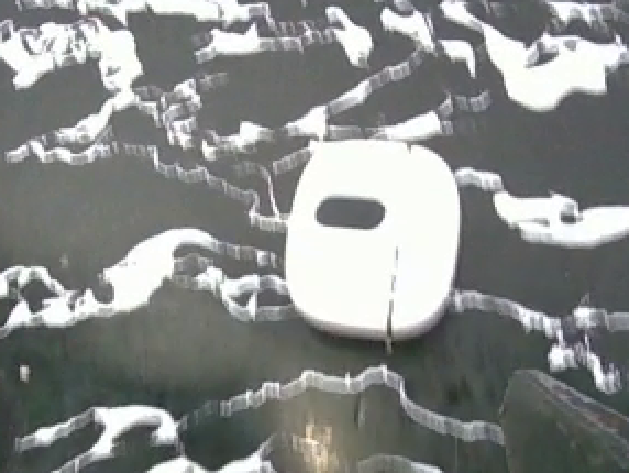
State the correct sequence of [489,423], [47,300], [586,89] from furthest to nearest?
[586,89] → [47,300] → [489,423]

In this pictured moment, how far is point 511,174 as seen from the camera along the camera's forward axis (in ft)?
0.848

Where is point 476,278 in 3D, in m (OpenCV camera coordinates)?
(0.045, 0.012, 0.244)

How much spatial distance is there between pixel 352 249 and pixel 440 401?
0.152ft

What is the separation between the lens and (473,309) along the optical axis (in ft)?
0.785

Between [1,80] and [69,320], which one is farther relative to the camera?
[1,80]

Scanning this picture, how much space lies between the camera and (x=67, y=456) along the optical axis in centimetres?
22.6

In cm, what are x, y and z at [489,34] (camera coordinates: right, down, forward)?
(5.6, -6.4, 28.3)

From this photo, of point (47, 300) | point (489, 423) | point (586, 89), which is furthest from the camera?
point (586, 89)

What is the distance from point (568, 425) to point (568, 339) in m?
0.122

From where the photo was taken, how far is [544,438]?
0.126 metres

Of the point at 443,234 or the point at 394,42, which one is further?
the point at 394,42

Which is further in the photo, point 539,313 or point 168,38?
point 168,38

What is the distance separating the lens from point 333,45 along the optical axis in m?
0.284

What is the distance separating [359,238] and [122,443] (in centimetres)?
8.4

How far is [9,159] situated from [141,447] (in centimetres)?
10.6

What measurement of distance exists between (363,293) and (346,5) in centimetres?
11.4

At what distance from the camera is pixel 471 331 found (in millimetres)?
237

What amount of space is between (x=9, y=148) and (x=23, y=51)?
0.039 meters

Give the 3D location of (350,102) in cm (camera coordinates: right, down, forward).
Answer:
(1.1, -4.2, 27.4)

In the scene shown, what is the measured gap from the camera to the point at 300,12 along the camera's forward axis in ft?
0.957

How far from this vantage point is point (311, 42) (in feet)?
0.936

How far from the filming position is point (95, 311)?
245 millimetres
